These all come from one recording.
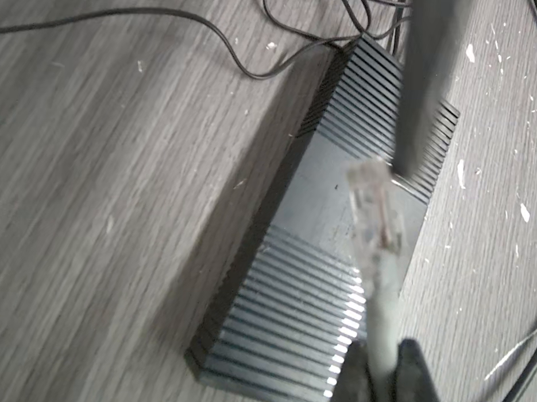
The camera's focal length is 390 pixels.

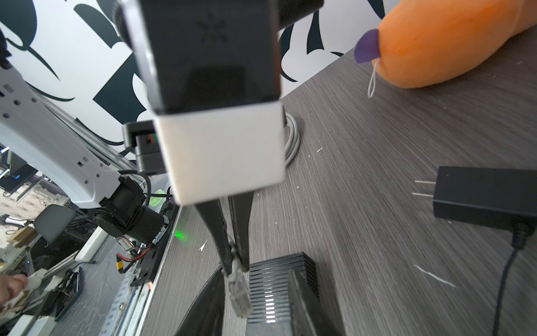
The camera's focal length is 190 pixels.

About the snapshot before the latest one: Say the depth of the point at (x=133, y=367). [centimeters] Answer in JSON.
{"answer_cm": 16}
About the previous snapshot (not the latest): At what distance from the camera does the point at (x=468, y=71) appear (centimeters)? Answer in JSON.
{"answer_cm": 21}
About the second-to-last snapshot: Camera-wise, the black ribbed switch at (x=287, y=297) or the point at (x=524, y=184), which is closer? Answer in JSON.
{"answer": "black ribbed switch at (x=287, y=297)"}
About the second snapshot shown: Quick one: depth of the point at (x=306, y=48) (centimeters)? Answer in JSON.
{"answer_cm": 49}
